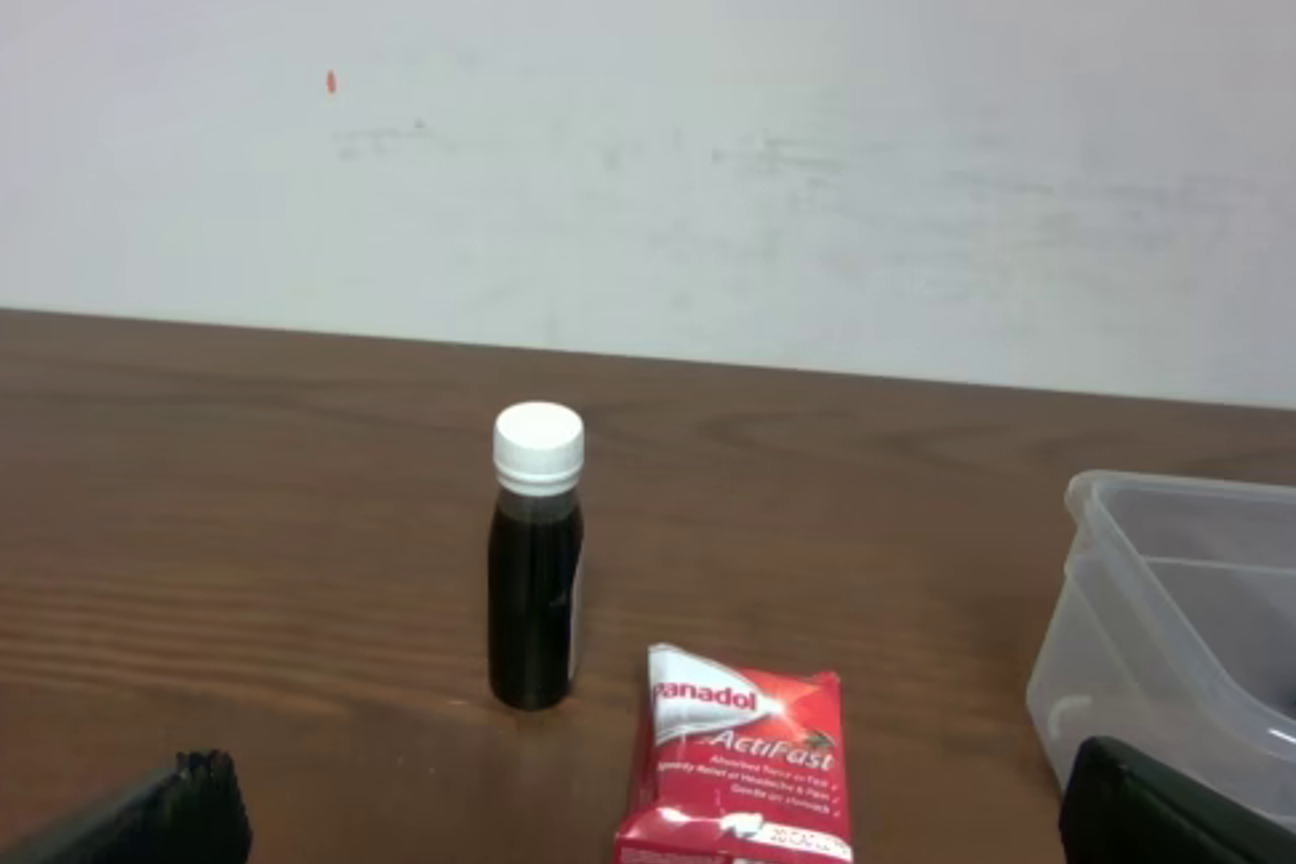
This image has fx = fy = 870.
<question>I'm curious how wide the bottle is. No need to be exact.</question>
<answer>3 centimetres</answer>
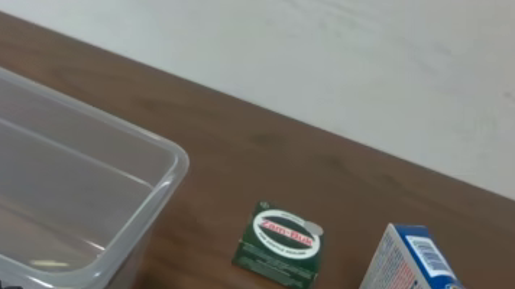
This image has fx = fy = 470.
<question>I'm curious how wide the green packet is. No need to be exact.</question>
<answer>6 centimetres</answer>
